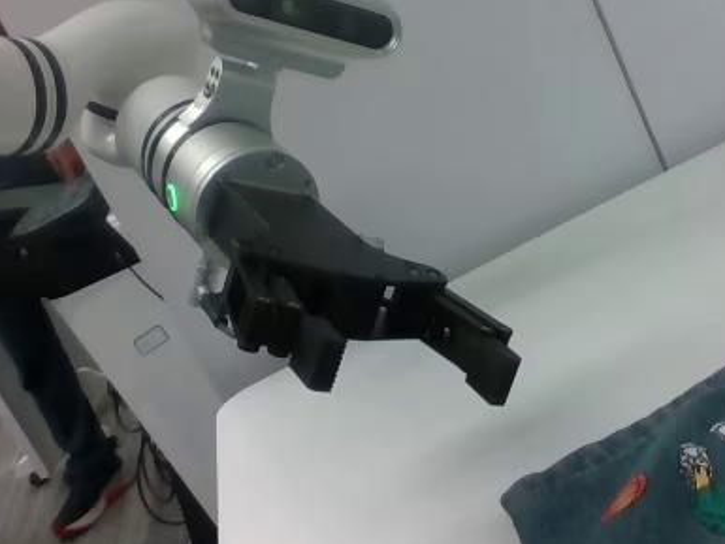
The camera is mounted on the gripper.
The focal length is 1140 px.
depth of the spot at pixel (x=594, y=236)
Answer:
825 millimeters
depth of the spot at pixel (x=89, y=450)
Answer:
2690 millimeters
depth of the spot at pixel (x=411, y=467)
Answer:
630 millimeters
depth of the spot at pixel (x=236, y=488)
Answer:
714 millimeters
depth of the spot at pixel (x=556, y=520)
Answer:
510 millimeters
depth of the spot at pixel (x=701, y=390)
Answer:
544 millimeters
